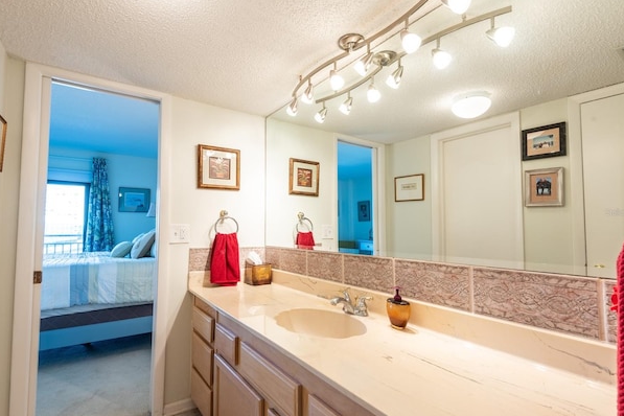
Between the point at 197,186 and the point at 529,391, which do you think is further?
the point at 197,186

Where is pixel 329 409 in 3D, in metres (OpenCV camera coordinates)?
(0.05, 0.53, 0.77)

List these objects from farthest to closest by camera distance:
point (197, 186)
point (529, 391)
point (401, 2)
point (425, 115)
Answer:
point (197, 186)
point (425, 115)
point (401, 2)
point (529, 391)

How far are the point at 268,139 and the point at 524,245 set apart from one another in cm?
182

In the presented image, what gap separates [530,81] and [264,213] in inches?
69.0

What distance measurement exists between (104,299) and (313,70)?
2.70m

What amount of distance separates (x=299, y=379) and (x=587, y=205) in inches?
39.8

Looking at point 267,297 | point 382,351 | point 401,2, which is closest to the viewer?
point 382,351

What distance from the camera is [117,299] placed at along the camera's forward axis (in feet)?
8.94

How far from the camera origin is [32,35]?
132 cm

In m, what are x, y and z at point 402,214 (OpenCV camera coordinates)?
(0.43, 0.03, 1.39)

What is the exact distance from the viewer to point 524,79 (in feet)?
3.43

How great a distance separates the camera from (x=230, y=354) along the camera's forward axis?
1.31 meters

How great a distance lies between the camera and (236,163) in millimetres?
2170

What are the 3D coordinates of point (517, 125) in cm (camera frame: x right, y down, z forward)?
(72, -29, 104)

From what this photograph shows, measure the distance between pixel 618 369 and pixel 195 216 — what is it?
200 cm

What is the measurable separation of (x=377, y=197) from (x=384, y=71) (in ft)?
2.03

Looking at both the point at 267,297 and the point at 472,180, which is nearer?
the point at 472,180

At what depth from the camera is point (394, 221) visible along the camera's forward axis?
1.42m

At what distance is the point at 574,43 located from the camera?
3.12ft

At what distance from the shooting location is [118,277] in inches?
109

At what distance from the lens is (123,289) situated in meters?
2.78

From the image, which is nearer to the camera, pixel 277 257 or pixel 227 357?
pixel 227 357
